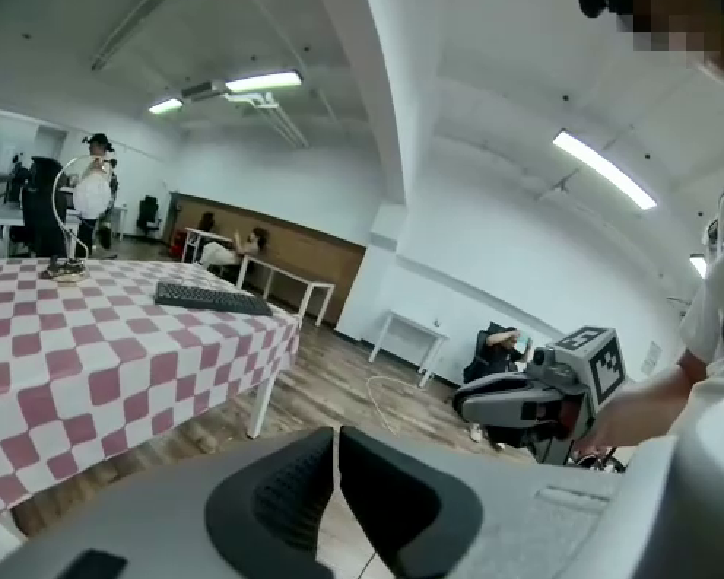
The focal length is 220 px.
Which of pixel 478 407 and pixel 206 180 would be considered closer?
pixel 478 407

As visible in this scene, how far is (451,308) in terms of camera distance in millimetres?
3296

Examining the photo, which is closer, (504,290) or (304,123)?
(504,290)

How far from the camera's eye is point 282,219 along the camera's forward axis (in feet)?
12.716

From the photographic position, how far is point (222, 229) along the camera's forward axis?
4188 mm

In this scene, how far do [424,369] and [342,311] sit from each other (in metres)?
1.605

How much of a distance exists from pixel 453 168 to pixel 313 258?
2702 mm

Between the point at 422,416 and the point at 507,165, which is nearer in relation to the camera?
the point at 422,416

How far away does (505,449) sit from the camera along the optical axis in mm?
1902

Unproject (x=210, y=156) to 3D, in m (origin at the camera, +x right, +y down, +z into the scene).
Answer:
(-3.450, -3.262, 4.244)

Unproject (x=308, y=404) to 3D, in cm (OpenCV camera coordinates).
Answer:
(-41.3, 90.9, 157.2)

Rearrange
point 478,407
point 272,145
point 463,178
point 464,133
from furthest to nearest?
point 272,145 → point 463,178 → point 464,133 → point 478,407

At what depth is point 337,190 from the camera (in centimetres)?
361.0

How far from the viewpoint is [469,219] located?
3.210 m

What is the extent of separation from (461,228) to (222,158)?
16.728ft

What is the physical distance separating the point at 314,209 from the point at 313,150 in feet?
3.728

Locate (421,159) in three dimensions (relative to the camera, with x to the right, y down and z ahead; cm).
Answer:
(82.0, -178.0, 285.0)

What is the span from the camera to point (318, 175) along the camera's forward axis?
3.679 meters

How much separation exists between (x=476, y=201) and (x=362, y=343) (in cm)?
285.1

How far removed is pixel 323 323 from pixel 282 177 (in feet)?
9.248

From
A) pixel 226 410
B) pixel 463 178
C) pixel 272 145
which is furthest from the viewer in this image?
pixel 272 145

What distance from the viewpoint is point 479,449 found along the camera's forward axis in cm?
177.4

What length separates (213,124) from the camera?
4.157 metres
